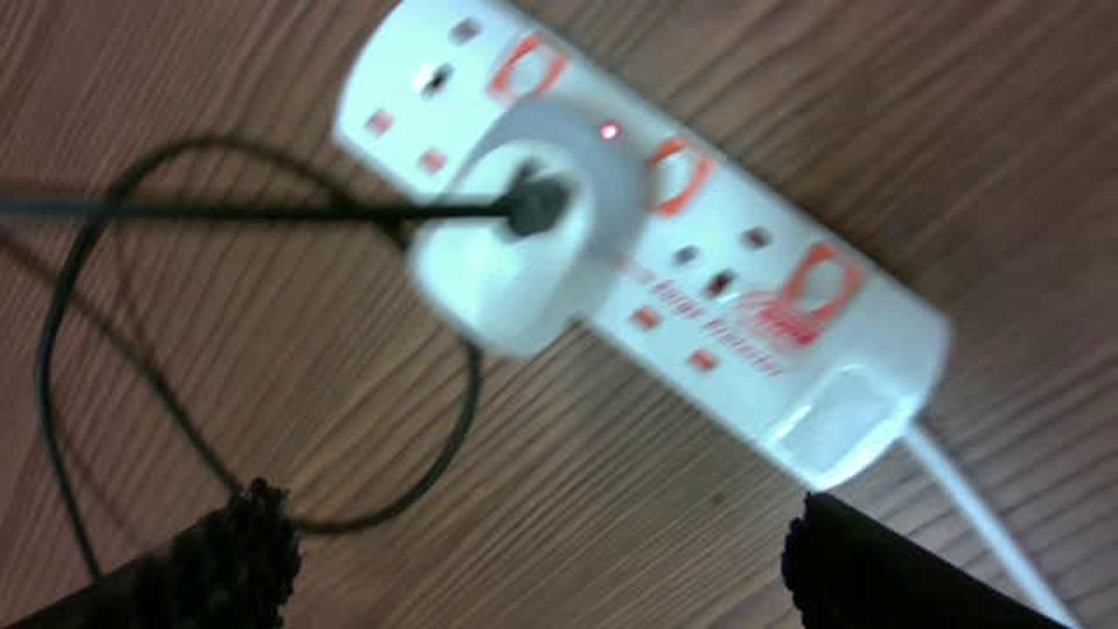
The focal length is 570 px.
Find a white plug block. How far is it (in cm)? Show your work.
Location: (736, 297)
Endpoints: (353, 72), (885, 449)
Apparent size = sqrt((885 - 353)**2 + (449 - 72)**2) = 652 px
Actual size ~ 20.7 cm
Distance = focal length * actual size / apparent size = 570 * 20.7 / 652 = 18.1 cm
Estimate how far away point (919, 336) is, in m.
0.17
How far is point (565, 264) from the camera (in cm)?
14.7
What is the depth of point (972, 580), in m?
0.06
